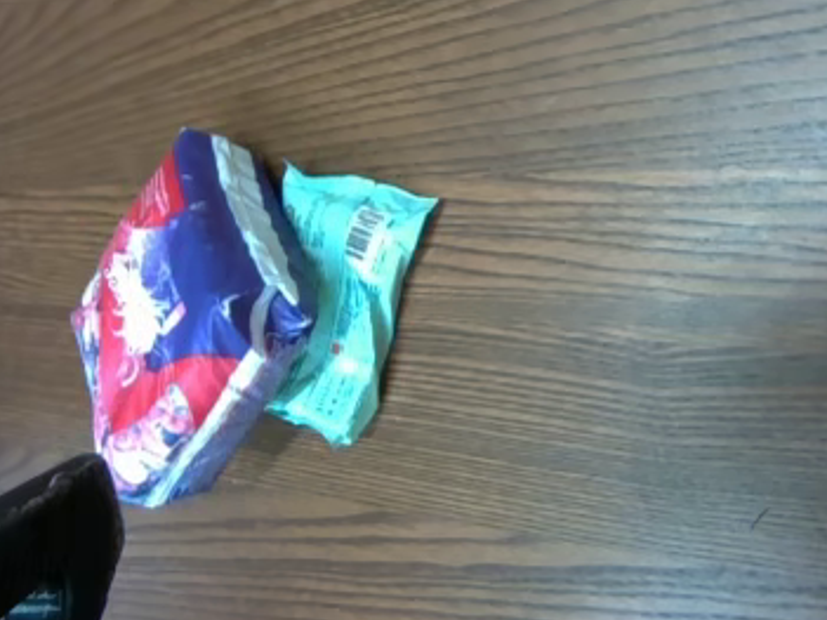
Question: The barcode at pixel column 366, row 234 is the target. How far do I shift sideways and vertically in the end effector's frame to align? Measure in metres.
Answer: left: 0.056 metres, then down: 0.084 metres

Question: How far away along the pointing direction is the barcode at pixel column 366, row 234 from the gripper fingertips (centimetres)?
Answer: roughly 25.0 centimetres

